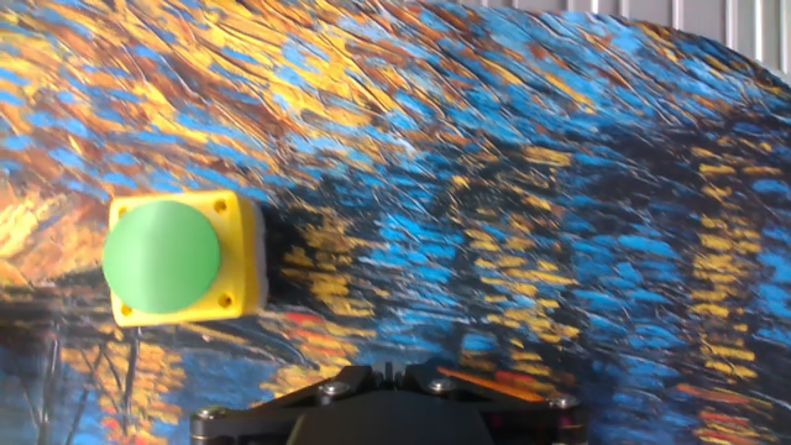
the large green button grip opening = 2.3 inches
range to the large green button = 11.4 inches
